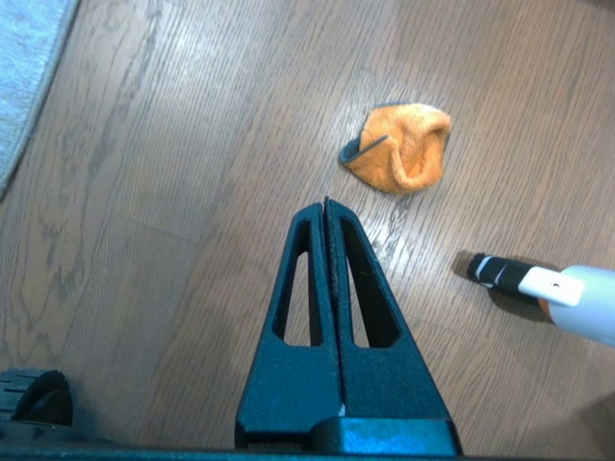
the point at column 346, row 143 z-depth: 561 mm
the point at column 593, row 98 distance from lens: 580 mm
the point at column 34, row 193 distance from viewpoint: 550 mm
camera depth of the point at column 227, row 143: 557 mm
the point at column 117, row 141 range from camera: 553 mm
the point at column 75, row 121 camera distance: 552 mm
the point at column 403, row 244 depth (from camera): 561 mm
